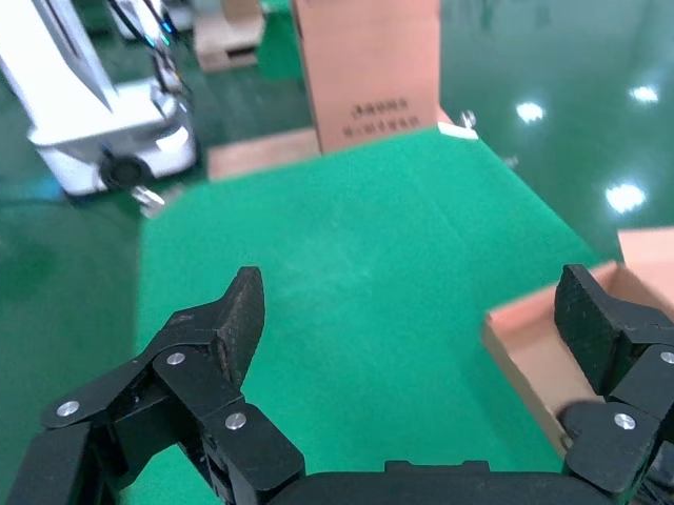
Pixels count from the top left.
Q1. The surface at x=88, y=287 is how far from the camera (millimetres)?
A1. 715 mm.

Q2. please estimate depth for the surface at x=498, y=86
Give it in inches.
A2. 38.4 in.

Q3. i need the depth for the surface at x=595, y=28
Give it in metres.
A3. 1.153 m.

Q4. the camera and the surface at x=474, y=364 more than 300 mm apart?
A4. Yes.

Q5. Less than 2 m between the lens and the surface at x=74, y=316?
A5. Yes.

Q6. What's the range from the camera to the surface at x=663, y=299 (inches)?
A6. 17.1 in.

